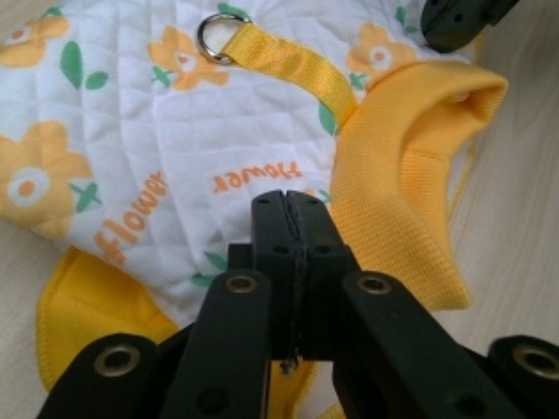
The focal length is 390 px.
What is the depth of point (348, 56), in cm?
14.1
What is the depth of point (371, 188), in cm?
10.3
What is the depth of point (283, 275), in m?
0.08
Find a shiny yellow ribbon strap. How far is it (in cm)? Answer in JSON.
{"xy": [262, 52], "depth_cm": 12.6}
